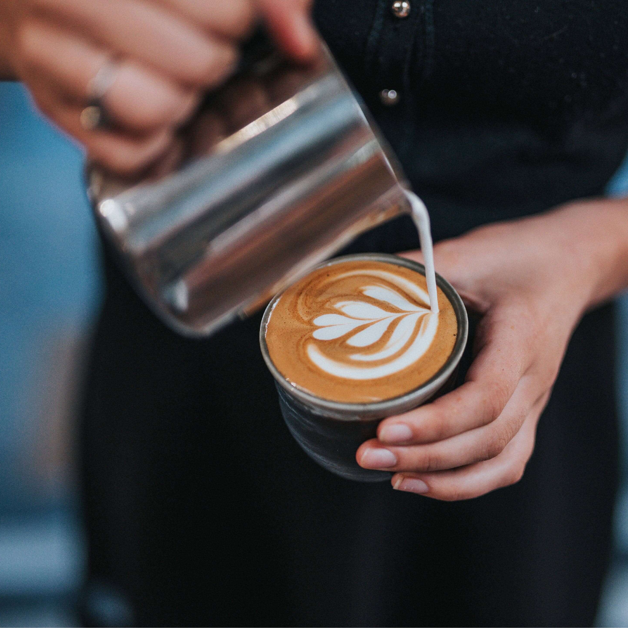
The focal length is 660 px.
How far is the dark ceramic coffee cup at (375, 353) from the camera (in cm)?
80.4
